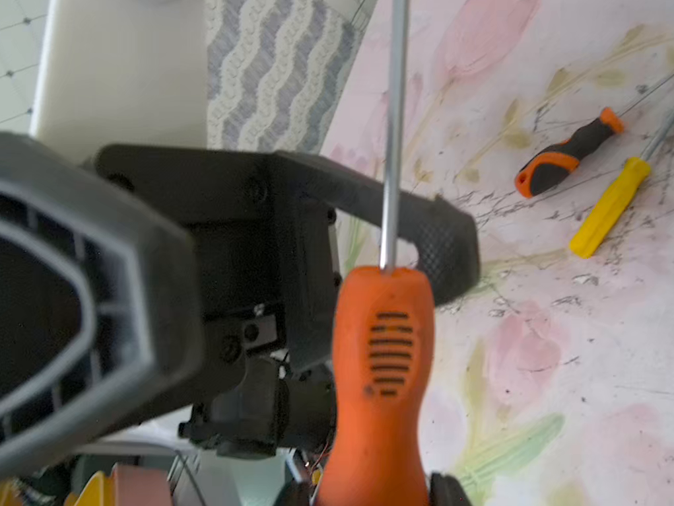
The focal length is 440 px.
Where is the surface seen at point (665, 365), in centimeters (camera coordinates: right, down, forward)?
(19.1, 6.1, 24.6)

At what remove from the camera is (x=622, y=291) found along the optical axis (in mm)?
275

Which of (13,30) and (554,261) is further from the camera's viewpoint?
(13,30)

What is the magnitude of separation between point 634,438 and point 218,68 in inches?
23.58

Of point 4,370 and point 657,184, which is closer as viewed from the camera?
point 4,370

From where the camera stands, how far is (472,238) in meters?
0.098

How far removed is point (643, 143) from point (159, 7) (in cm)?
30.3

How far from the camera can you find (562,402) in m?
0.290

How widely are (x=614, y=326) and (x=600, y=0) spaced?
0.243 metres

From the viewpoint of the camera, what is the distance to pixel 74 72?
0.386ft

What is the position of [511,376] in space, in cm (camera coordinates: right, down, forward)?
(13.1, 8.6, 32.5)

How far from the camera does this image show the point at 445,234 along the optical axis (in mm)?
99

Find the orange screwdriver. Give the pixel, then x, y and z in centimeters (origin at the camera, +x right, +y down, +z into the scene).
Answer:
(377,384), at (0.7, 2.1, 7.7)

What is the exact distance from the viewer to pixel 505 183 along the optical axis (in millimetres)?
373

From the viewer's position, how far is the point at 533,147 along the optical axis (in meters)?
0.358

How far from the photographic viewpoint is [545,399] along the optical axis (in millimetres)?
299

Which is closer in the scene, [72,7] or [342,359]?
[342,359]

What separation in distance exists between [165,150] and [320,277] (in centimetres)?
5.7
